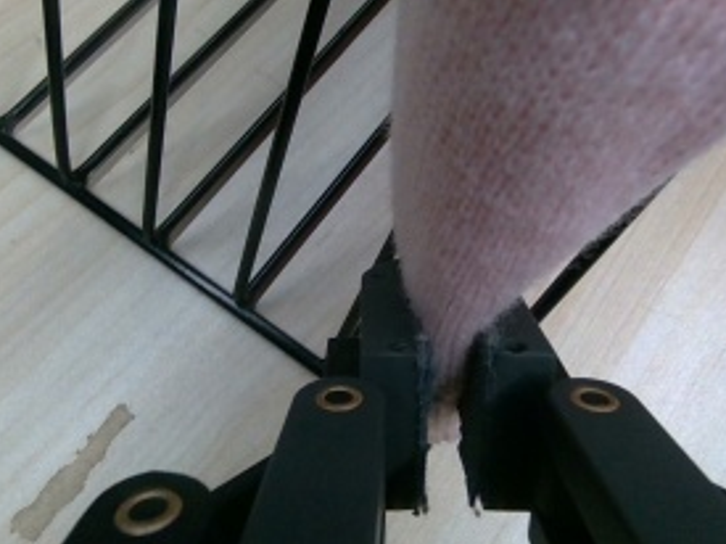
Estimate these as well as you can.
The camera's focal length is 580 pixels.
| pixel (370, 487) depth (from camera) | 5.7 cm |
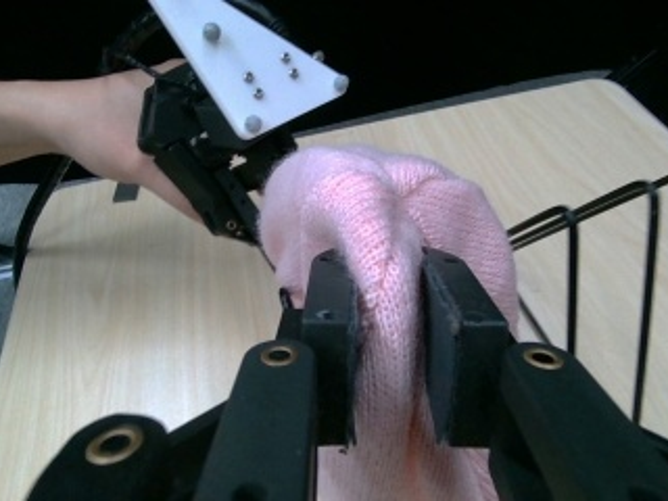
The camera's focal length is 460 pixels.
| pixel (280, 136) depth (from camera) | 25.6 cm |
